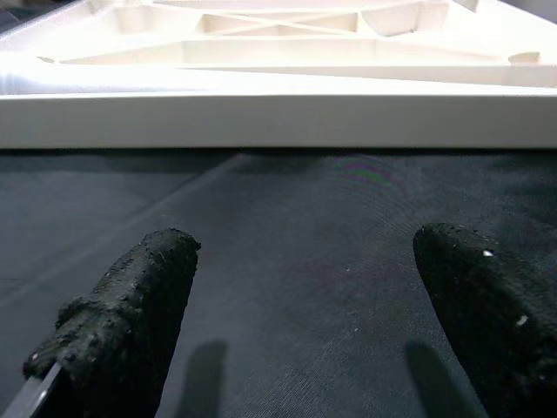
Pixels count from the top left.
Depth estimate for the point at (165, 193), please. Answer in millimeters. Leave out the unit.
180
In three-dimensional space, how far apart are the point at (90, 39) and the point at (506, 192)? Answer in millimeters. Leave out the unit.
345
Can you tell how far the point at (530, 37) is from the camera? Answer in millimeters. Leave out the unit.
267
what is the distance from camera to the point at (90, 39) minus the distance to the point at (506, 192)
Answer in millimeters. Leave out the unit.
132
Judging from the image, how far is the point at (530, 37) from the point at (165, 193)? Answer in millimeters. Leave out the unit.
292
What's the depth to the point at (322, 170)? Answer in millimeters. Leave out the unit.
192
